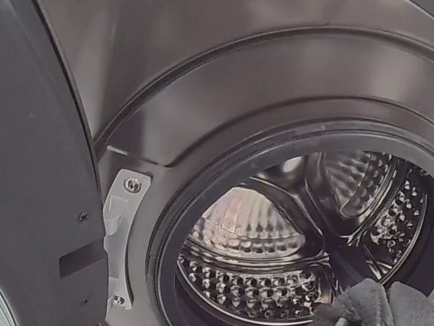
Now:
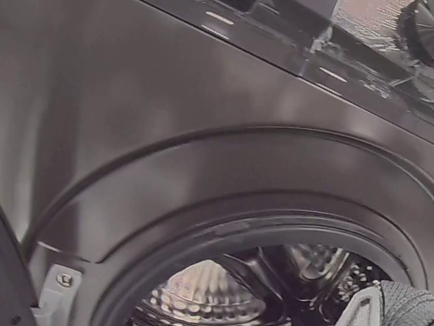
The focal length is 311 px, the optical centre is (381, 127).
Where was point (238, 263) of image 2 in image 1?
[283, 194]
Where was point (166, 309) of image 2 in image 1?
[208, 243]
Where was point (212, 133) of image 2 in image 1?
[296, 31]
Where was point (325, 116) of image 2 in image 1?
[403, 24]
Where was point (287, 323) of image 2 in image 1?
[325, 259]
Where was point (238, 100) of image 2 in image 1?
[323, 0]
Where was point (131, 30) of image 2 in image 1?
out of view
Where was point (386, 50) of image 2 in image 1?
out of view
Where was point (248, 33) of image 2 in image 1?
out of view
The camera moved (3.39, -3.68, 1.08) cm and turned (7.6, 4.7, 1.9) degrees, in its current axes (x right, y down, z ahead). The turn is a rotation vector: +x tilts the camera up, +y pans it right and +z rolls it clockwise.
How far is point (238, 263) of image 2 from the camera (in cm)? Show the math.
In image 1: (283, 194)
Lens distortion: too large to triangulate
Estimated depth ~ 48.2 cm
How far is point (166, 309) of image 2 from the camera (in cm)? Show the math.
In image 1: (208, 243)
Lens distortion: too large to triangulate
Estimated depth ~ 42.2 cm
